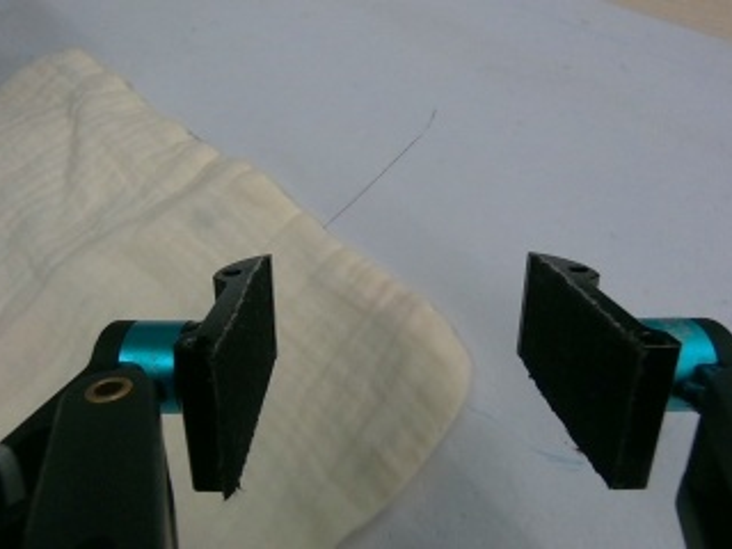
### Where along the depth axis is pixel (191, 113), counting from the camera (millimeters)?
234 mm

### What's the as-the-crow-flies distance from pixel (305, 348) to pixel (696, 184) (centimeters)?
15.6 cm

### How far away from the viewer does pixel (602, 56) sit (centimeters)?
22.9 cm

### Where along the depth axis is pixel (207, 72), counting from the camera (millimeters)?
250 mm

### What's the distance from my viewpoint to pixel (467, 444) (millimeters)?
148 mm

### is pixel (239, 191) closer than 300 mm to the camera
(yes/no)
yes

